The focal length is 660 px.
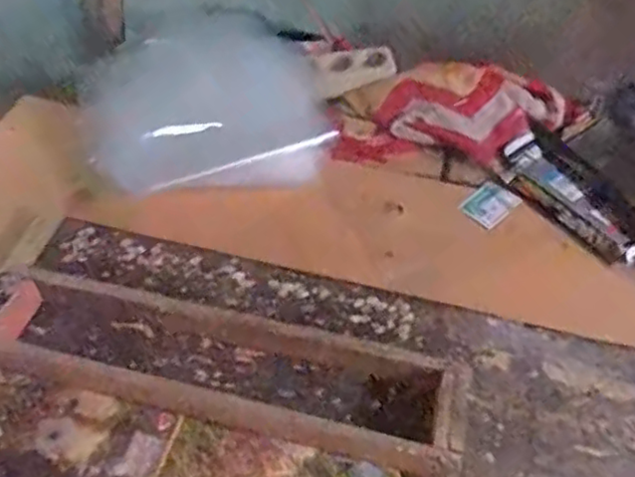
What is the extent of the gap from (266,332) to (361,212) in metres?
0.237

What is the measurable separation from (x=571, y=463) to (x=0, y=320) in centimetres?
49.1

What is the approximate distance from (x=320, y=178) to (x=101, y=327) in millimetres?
311

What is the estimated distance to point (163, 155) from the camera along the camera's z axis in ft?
3.414

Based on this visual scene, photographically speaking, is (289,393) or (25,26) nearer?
(289,393)

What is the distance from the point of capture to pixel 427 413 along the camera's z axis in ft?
1.761

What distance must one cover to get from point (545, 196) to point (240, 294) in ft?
1.227

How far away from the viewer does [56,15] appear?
3.387 feet

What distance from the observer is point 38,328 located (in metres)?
0.586

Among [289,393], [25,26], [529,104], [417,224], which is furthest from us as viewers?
[25,26]

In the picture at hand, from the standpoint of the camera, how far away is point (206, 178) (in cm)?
74.5

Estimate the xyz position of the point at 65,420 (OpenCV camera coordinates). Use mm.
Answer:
(-213, 152, 550)

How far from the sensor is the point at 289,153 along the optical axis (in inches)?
29.78

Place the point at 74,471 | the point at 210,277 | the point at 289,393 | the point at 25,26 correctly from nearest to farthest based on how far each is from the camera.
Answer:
the point at 74,471 < the point at 289,393 < the point at 210,277 < the point at 25,26

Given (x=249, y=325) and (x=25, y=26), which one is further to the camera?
(x=25, y=26)

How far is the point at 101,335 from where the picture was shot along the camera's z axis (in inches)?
23.29

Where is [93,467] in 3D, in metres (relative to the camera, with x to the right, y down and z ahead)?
(-0.181, 0.183, 0.527)

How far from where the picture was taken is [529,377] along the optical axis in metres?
0.585

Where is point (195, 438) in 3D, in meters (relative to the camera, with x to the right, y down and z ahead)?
(-0.101, 0.163, 0.542)

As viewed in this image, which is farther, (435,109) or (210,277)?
(435,109)

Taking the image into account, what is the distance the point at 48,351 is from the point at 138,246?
5.69 inches

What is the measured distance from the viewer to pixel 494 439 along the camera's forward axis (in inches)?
21.37

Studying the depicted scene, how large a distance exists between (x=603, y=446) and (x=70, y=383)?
1.452ft
